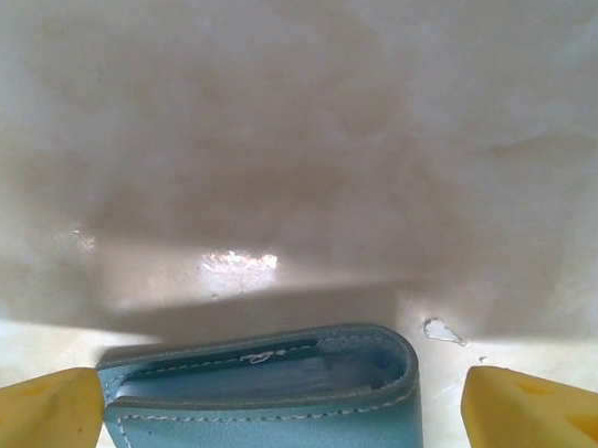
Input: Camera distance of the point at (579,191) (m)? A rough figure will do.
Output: 0.09 m
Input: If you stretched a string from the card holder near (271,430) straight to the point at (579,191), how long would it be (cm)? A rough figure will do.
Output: 8 cm
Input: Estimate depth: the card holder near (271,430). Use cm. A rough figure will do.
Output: 9 cm
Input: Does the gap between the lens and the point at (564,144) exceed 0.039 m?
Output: yep
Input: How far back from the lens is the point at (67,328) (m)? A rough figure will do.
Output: 0.10 m
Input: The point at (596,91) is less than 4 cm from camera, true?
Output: nope
